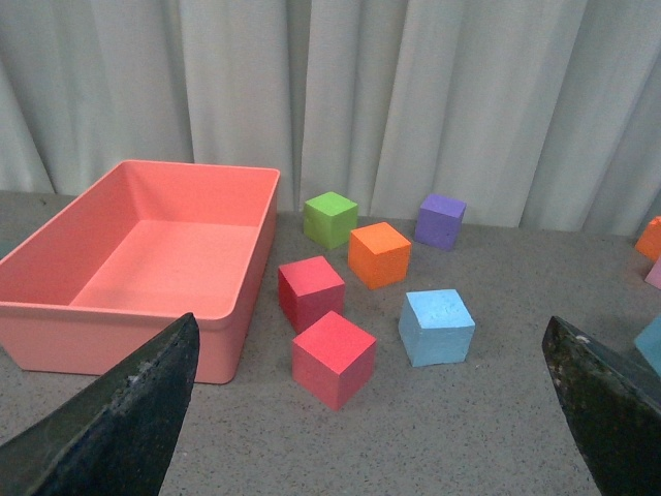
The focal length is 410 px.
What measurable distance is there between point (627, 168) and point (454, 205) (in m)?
0.307

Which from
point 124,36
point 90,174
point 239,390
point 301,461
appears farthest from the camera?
point 90,174

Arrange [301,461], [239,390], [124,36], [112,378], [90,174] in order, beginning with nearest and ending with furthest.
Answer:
[112,378], [301,461], [239,390], [124,36], [90,174]

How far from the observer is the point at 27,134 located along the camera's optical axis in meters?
0.687

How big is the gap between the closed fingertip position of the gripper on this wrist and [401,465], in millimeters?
310

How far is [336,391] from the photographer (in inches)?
15.02

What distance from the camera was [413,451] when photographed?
1.216ft

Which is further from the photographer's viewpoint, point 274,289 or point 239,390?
point 274,289

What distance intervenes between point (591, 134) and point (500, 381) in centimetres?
43.4

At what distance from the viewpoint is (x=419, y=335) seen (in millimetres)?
427

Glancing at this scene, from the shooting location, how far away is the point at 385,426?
390 millimetres

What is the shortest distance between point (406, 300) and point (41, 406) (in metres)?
0.378

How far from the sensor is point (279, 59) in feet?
1.947

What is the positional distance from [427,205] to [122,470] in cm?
61.5

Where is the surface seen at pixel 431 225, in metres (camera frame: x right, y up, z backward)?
(0.159, 0.045, -0.646)

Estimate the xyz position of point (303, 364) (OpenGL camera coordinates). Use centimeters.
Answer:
(-2.6, -10.7, -40.1)

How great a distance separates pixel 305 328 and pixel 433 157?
0.355 metres

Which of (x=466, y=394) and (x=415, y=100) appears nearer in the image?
(x=466, y=394)

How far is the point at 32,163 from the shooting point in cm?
71.2

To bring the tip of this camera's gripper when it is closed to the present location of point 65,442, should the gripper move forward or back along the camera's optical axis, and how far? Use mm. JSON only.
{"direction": "back", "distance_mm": 41}

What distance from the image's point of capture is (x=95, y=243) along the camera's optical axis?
55.1cm

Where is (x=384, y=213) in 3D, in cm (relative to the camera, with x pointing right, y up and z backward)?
(9.6, 7.1, -72.3)

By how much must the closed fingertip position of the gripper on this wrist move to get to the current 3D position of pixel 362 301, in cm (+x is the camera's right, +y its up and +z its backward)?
(3.2, -4.3, -43.8)

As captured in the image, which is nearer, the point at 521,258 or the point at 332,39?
the point at 332,39

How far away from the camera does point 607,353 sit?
0.083m

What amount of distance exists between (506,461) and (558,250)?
1.393 ft

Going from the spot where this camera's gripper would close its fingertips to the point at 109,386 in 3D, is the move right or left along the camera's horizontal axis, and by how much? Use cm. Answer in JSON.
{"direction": "left", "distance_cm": 4.9}
